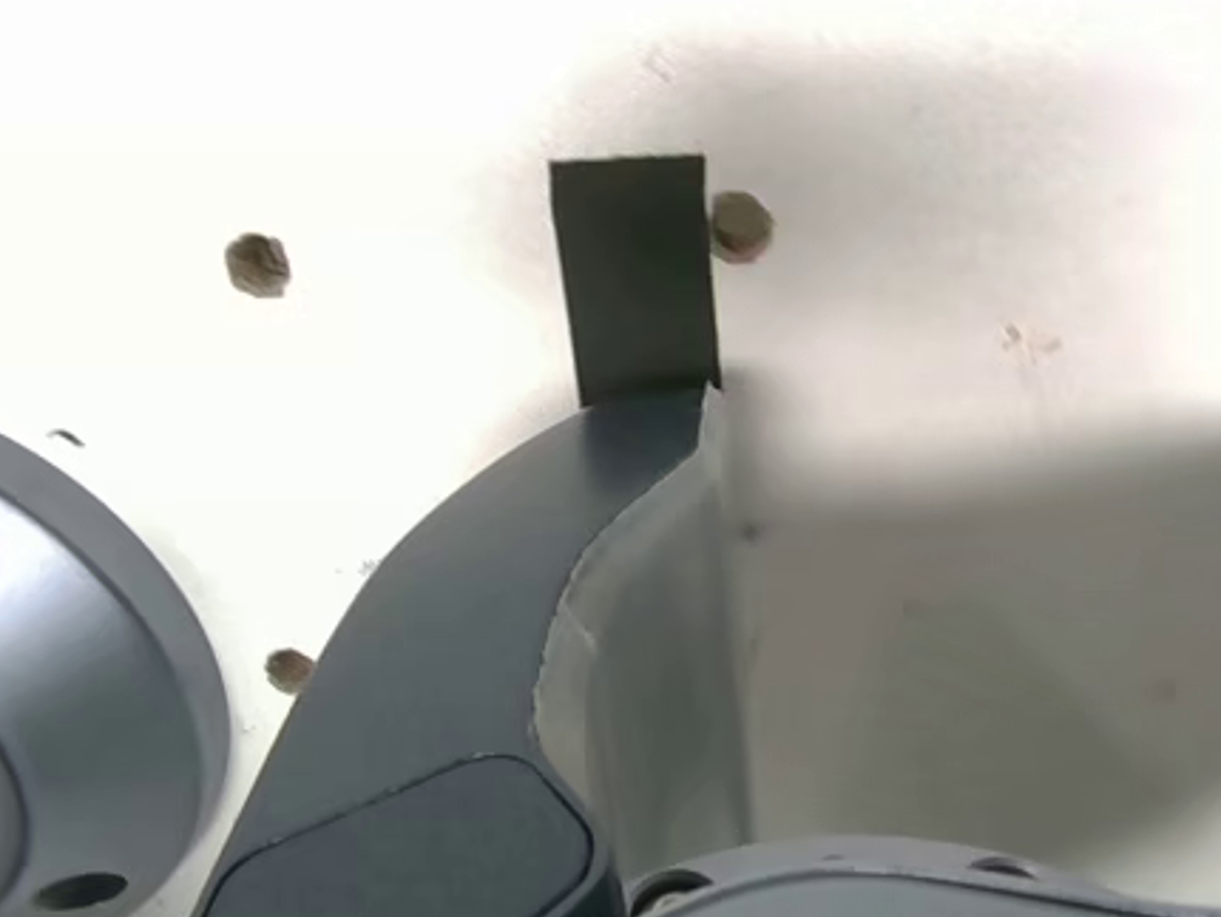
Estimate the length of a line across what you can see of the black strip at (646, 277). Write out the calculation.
Physical size ≈ 2.0 cm
Opposite edges: (563, 284), (710, 273)
Apparent size = √((710 - 563)² + (284 - 273)²) = 147 px
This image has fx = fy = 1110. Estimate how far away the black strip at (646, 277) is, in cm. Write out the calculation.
Depth = focal length × physical size / apparent size = 1110 × 2.0 / 147 = 15.1 cm
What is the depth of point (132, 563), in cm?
16.4
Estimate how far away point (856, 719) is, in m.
0.182
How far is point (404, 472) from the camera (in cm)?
16.1
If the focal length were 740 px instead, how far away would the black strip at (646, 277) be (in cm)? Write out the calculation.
Depth = focal length × physical size / apparent size = 740 × 2.0 / 147 = 10.1 cm
